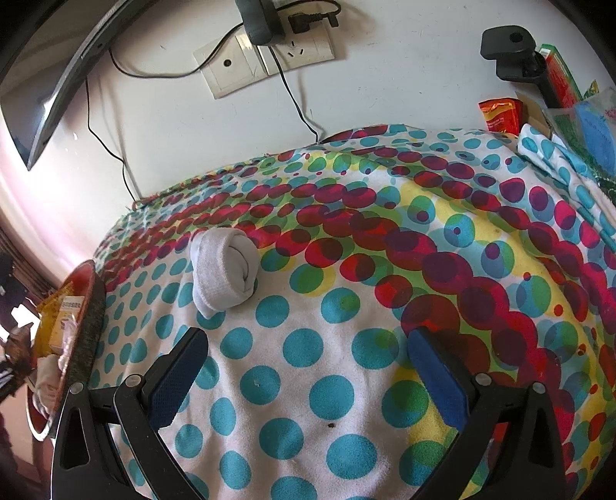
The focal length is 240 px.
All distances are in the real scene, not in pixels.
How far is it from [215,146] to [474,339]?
38.9 cm

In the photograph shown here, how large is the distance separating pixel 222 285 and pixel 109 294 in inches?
9.84

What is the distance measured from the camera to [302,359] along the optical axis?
125 millimetres

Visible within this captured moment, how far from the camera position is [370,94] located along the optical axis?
0.237 meters

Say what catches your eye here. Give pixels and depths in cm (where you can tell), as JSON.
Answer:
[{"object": "spotted cloth", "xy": [347, 385], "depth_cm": 10.7}, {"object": "black stand", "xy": [515, 50]}, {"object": "dark screen", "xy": [50, 77]}, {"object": "rolled white sock", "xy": [225, 269], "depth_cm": 13.5}]

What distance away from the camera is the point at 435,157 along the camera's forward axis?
0.686 feet

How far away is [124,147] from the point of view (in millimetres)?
312

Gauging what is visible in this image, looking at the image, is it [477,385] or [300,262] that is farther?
[300,262]

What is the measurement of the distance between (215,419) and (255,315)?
0.247 feet

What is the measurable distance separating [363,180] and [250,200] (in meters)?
0.127

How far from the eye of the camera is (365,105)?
0.251 metres

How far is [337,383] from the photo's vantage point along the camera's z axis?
0.361 feet

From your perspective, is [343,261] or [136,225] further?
[136,225]

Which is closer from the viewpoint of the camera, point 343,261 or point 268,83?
point 343,261

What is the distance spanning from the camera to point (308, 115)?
0.272m

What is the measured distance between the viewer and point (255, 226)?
0.718 feet

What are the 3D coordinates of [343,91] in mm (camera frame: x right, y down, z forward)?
(46, -213, 240)

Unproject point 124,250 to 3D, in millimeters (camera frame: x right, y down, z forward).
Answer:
(-302, -18, 306)
